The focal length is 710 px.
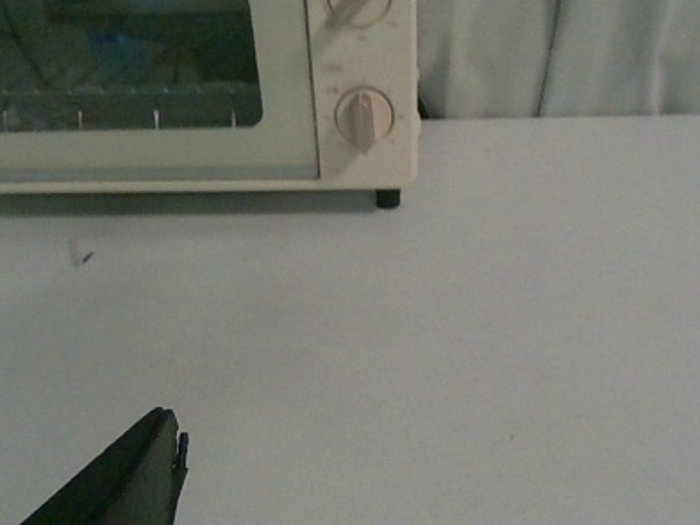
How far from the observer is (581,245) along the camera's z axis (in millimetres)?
503

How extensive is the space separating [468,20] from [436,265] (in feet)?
0.722

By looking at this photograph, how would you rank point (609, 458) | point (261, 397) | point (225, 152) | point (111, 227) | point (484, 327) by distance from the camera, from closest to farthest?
point (609, 458) < point (261, 397) < point (484, 327) < point (225, 152) < point (111, 227)

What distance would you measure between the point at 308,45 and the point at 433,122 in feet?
0.815

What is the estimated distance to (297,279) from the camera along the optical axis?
466mm

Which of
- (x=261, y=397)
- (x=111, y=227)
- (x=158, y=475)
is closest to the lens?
(x=158, y=475)

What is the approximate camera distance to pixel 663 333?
16.20 inches

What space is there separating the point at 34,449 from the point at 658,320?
0.353 meters

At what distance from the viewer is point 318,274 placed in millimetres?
469

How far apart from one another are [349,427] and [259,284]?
13.7 centimetres

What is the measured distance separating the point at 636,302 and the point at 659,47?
0.259 m

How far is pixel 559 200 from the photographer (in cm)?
56.3

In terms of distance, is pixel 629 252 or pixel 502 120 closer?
pixel 629 252

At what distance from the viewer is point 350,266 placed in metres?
0.476

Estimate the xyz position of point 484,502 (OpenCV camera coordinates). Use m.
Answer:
(0.060, 0.107, 0.316)

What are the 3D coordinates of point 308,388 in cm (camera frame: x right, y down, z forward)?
(-2.2, 6.8, 38.5)

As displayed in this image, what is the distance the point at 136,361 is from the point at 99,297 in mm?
75

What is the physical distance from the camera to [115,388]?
1.299 ft

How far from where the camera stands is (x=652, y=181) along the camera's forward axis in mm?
590

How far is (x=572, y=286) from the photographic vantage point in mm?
454

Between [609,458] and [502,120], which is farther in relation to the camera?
[502,120]

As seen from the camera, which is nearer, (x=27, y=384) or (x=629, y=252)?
(x=27, y=384)

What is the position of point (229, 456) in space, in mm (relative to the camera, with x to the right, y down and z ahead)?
(-58, 94, 347)
